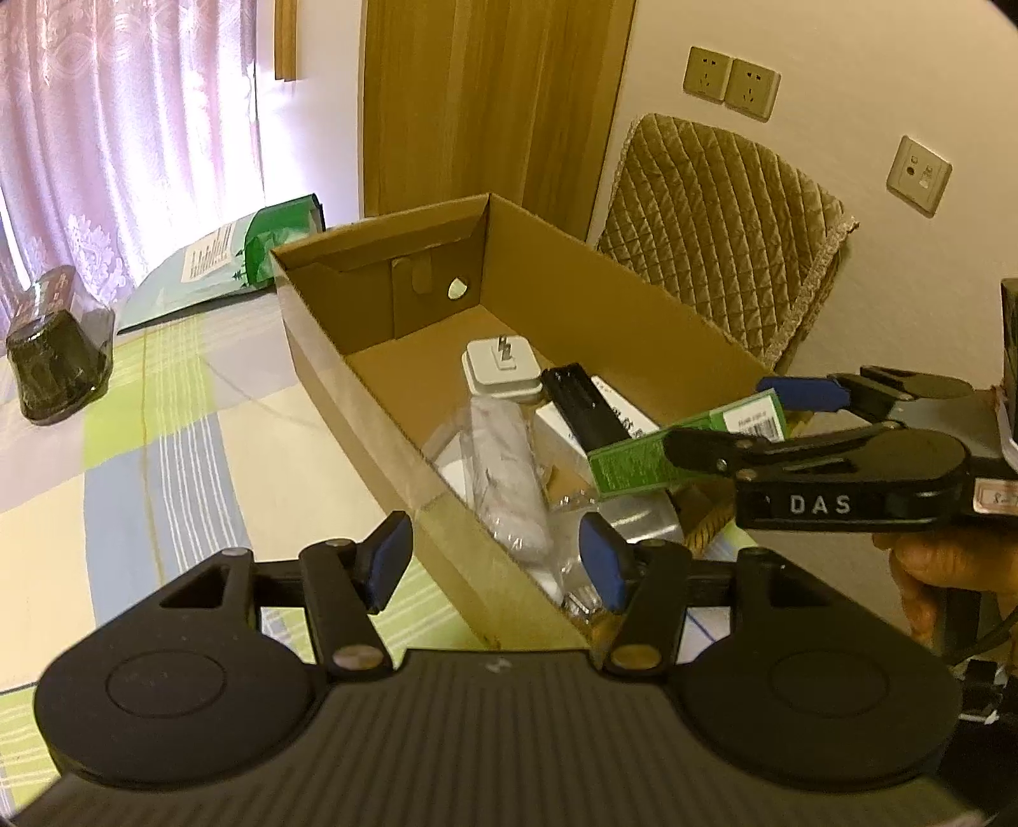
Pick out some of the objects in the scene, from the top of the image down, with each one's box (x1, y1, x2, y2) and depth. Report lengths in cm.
- beige wall socket: [683, 46, 732, 101], 58.1 cm
- beige wall socket: [725, 59, 781, 120], 53.3 cm
- quilted chair cover: [597, 114, 857, 372], 64.3 cm
- brown cardboard box: [275, 195, 764, 648], 41.5 cm
- white square plastic device: [462, 336, 542, 402], 38.7 cm
- white plastic-wrapped item: [461, 397, 552, 566], 29.0 cm
- white plastic-wrapped item: [423, 407, 564, 606], 32.3 cm

